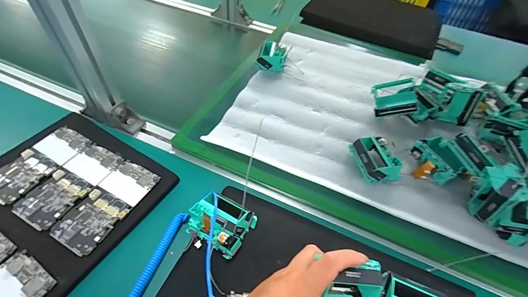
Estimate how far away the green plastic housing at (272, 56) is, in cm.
58.0
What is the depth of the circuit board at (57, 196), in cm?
38.5
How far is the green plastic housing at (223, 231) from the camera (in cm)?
34.6
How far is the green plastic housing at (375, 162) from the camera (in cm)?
41.3
